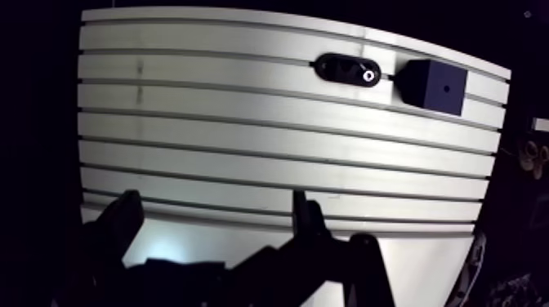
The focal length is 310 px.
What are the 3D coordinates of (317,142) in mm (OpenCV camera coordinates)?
(74, -31, 497)

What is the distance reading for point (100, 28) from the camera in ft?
1.401

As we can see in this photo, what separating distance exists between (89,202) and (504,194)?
2.183 m

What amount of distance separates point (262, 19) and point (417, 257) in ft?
1.730

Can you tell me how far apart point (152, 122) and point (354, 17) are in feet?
3.730

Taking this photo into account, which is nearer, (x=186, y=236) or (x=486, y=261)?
(x=186, y=236)

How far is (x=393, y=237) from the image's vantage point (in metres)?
0.549

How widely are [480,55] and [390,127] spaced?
134.4 cm

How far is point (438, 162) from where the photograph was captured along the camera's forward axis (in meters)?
0.514

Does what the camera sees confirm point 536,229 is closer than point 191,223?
No

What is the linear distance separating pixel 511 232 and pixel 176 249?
7.410ft

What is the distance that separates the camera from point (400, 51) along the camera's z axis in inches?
18.31

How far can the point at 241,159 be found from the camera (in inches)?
19.73

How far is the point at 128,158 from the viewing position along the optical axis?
0.494 meters

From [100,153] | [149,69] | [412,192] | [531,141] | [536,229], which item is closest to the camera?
[149,69]

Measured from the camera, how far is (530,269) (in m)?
1.738

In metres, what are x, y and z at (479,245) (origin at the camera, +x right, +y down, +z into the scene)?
(0.458, 0.183, 0.557)

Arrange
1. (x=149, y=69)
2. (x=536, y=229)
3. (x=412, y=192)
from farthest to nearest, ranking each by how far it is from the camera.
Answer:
(x=536, y=229) > (x=412, y=192) > (x=149, y=69)

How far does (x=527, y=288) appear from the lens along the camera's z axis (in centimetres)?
165.2

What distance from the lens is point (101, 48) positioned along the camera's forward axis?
1.439ft

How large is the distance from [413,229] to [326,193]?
0.201m

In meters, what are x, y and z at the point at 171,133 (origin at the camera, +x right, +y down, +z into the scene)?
(-0.160, -0.046, 0.484)
